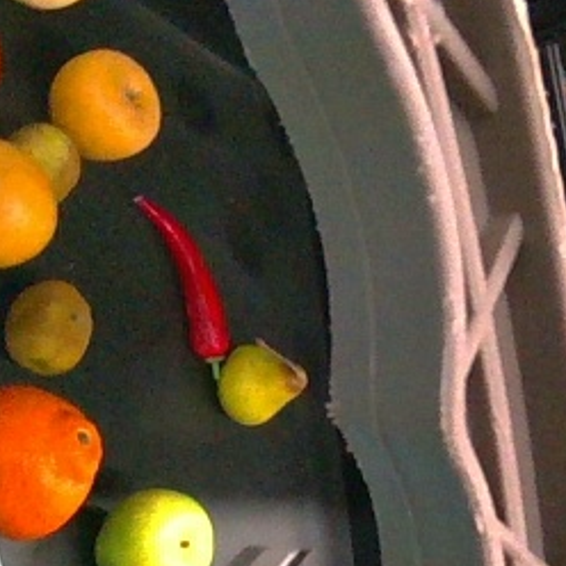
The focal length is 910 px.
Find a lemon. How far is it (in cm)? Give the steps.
Pixel: (49, 318)
Opposite edges: (49, 281), (49, 375)
Size in pixels = 375 - 281 = 94 px
Actual size ≈ 6.3 cm
Distance = focal length * actual size / size in pixels = 910 * 6.3 / 94 = 61.0 cm
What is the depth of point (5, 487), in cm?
52.2
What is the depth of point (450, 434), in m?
0.063
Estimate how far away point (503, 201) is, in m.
0.067
